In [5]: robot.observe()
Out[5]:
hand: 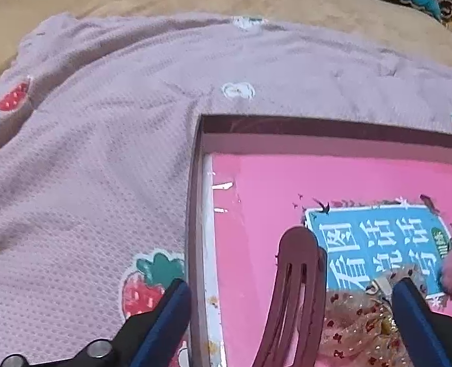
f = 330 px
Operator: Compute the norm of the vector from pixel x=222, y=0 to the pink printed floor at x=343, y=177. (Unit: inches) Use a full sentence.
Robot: In the real scene, pixel x=222, y=0 and the pink printed floor at x=343, y=177 are separated by 21.0 in, point to point.
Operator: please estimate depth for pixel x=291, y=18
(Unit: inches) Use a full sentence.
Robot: Relative to the camera, pixel x=291, y=18 sits at a depth of 22.2 in.
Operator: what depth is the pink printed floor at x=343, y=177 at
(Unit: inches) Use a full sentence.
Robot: The pink printed floor at x=343, y=177 is at a depth of 10.4 in.
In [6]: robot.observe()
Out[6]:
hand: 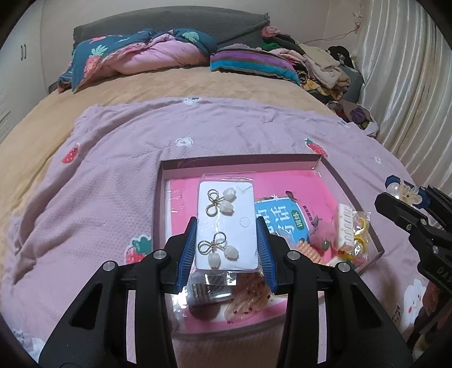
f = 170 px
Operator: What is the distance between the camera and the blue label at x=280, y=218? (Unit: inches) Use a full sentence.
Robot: The distance between the lens and the blue label at x=280, y=218 is 9.3 in.
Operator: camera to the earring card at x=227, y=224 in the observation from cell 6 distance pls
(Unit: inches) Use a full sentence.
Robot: The image puts the earring card at x=227, y=224 in the observation from cell 6 at a depth of 4.4 in.
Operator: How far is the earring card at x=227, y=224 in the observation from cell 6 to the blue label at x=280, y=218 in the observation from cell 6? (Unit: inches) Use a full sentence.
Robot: A straight line from the earring card at x=227, y=224 in the observation from cell 6 to the blue label at x=280, y=218 in the observation from cell 6 would be 5.8 in long.
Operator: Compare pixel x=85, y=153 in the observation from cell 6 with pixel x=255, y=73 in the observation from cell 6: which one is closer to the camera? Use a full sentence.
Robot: Between pixel x=85, y=153 in the observation from cell 6 and pixel x=255, y=73 in the observation from cell 6, the one closer to the camera is pixel x=85, y=153 in the observation from cell 6.
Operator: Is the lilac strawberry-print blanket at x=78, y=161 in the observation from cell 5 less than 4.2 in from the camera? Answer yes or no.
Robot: no
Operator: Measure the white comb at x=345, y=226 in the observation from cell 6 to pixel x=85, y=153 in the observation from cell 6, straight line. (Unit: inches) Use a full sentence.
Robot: Taking depth into account, the white comb at x=345, y=226 in the observation from cell 6 and pixel x=85, y=153 in the observation from cell 6 are 18.6 in apart.
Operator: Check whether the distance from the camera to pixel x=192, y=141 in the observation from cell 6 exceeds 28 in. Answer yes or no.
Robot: no
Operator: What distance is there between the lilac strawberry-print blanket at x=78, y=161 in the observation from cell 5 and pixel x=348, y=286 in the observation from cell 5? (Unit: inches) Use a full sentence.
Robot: The distance separating the lilac strawberry-print blanket at x=78, y=161 in the observation from cell 5 and pixel x=348, y=286 in the observation from cell 5 is roughly 8.5 in.
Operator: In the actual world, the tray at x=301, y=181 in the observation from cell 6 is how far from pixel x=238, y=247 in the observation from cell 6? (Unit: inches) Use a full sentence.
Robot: Pixel x=238, y=247 in the observation from cell 6 lies at a distance from the tray at x=301, y=181 in the observation from cell 6 of about 9.3 in.
